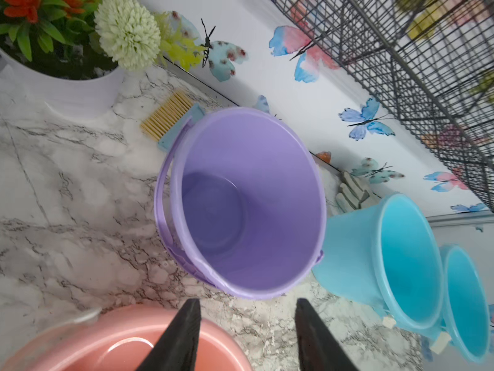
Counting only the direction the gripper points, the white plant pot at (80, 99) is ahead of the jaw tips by 8 inches.
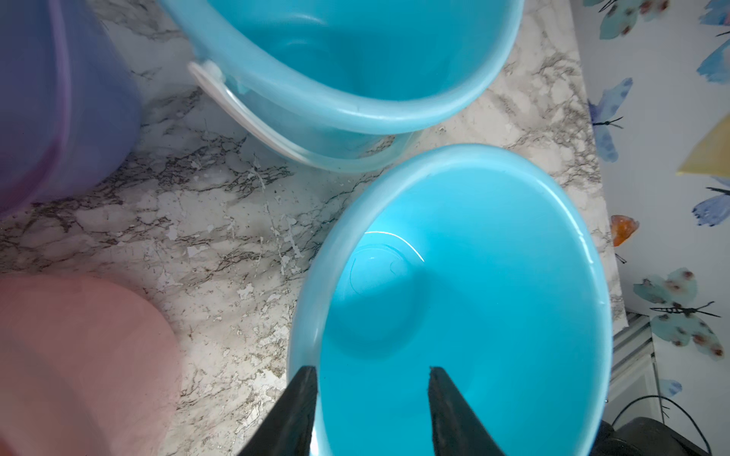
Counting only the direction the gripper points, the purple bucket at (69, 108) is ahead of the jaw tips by 3 inches.
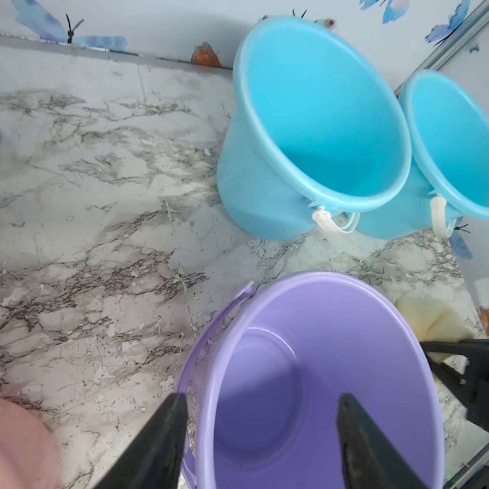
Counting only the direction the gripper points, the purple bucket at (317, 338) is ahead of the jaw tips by 7 inches.
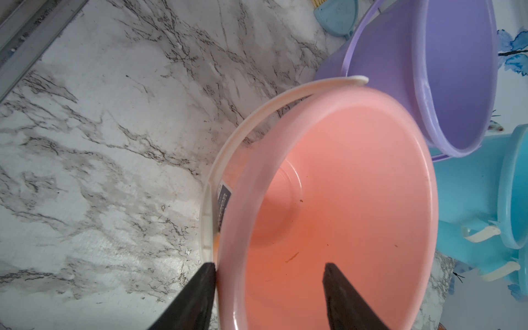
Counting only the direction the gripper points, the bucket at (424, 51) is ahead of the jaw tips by 5 inches.
